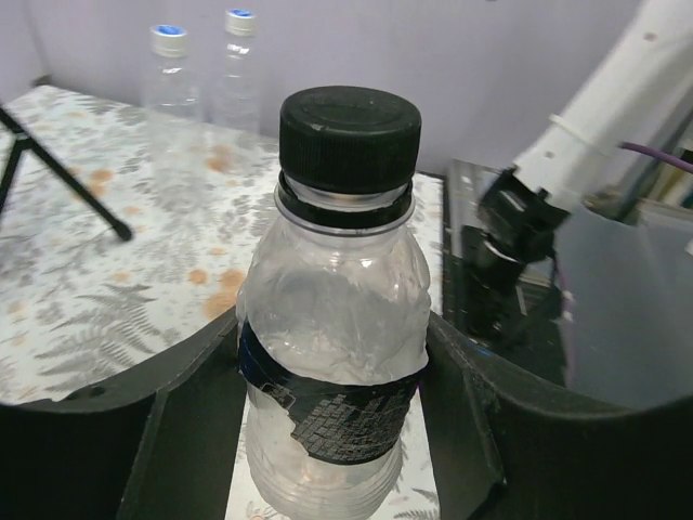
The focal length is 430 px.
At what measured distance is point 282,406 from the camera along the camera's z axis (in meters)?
0.108

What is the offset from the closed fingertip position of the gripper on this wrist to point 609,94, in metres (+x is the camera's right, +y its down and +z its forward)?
(0.240, -0.167, 0.220)

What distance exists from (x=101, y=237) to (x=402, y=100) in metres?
0.496

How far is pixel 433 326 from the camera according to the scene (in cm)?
12.3

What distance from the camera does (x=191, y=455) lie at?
0.087 meters

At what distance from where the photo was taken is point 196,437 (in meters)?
0.091

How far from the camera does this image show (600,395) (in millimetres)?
452

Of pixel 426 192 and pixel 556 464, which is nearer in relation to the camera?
pixel 556 464

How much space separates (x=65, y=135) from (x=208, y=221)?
0.946ft

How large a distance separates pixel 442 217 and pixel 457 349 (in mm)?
558

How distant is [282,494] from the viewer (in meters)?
0.125

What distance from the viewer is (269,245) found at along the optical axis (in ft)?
0.340

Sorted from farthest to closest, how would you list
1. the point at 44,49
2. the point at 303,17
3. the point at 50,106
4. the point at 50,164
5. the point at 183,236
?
the point at 44,49 > the point at 50,106 > the point at 303,17 > the point at 183,236 > the point at 50,164

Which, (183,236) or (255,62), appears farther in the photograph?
(255,62)

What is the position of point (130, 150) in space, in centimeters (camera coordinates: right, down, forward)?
(-30.9, -17.0, 62.9)

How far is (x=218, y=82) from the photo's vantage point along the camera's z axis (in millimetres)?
552

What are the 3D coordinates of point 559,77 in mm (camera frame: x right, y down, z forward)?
(338, -285, 642)

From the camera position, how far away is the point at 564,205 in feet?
1.402

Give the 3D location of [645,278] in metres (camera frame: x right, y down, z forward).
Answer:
(0.450, 0.022, 0.614)

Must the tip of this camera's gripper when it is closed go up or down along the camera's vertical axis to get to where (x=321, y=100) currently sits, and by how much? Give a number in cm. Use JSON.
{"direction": "up", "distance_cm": 5.2}

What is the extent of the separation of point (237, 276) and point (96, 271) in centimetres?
15.0

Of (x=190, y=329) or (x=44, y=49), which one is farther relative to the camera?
(x=44, y=49)

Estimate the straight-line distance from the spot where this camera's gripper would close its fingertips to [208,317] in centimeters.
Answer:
31.9

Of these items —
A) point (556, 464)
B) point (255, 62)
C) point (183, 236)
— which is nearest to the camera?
point (556, 464)

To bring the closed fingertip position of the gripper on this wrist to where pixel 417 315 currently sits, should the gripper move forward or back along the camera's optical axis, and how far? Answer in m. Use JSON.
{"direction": "back", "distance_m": 0.045}

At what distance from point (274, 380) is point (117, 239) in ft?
1.518

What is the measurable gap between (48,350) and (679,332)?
2.379 feet
